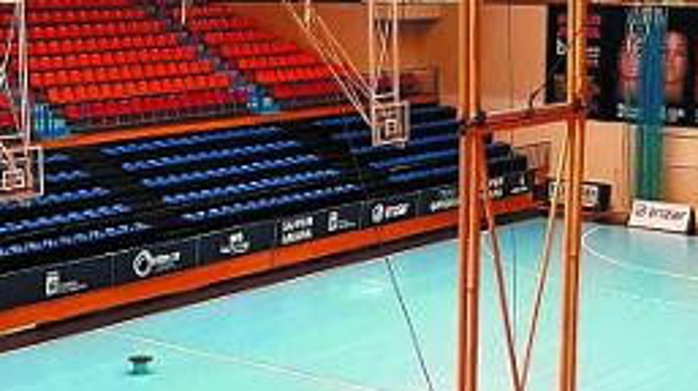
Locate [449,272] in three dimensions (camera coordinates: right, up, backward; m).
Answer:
(1.78, -1.37, -25.01)

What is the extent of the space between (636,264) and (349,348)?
24.5 ft

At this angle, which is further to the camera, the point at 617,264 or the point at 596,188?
the point at 596,188

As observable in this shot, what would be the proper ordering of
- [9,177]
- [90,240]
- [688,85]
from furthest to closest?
1. [688,85]
2. [90,240]
3. [9,177]

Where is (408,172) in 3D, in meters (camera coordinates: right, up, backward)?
(1.25, 0.48, -29.51)

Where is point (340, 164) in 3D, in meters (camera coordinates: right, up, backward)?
(-0.16, 0.64, -28.95)

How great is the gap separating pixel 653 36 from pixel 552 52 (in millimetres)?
2565

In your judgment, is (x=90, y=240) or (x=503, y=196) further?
(x=503, y=196)

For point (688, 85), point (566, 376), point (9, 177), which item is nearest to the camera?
point (566, 376)

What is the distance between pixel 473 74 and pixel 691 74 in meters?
22.5

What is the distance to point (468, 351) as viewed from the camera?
6907 millimetres

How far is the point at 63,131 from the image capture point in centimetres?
2623

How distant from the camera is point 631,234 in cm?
2801

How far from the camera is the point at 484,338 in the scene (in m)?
20.7

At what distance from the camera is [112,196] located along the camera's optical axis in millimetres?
24737

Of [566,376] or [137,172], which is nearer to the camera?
[566,376]

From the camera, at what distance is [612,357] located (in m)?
19.4

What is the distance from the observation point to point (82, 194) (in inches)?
958

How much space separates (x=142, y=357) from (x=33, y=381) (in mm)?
1482

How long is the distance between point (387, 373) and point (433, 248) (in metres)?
8.75

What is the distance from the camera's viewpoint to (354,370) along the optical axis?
61.8 feet

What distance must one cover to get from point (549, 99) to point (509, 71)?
1130 mm

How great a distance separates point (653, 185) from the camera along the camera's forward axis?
2888cm
